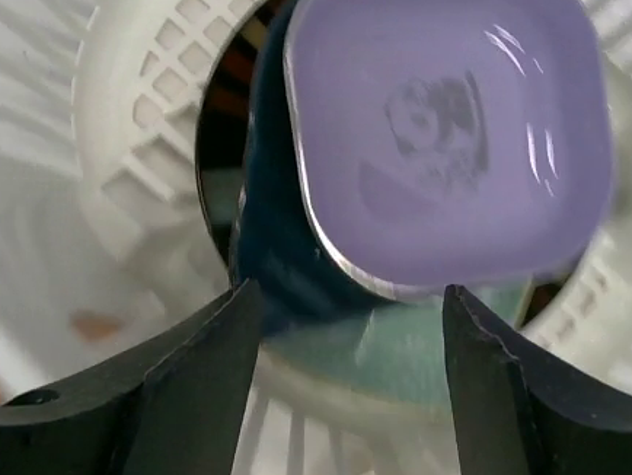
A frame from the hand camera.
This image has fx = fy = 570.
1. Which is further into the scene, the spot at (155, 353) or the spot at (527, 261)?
the spot at (527, 261)
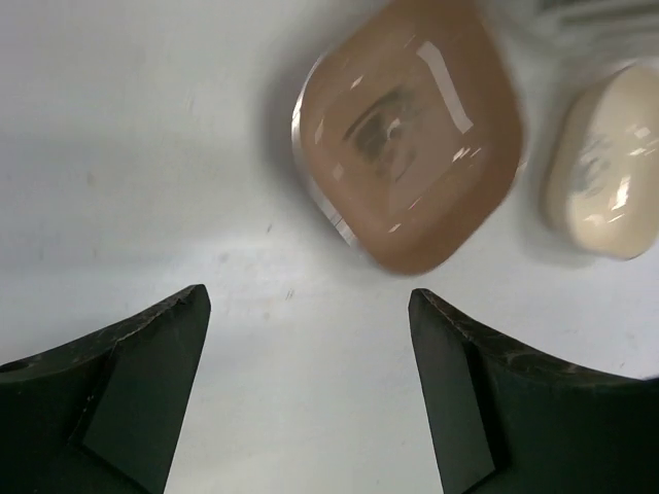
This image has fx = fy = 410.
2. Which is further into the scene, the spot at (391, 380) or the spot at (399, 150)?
the spot at (391, 380)
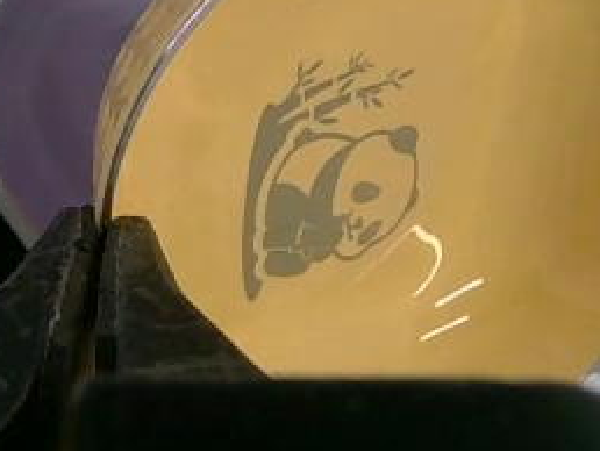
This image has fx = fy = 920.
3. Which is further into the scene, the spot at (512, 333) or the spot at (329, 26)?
the spot at (512, 333)
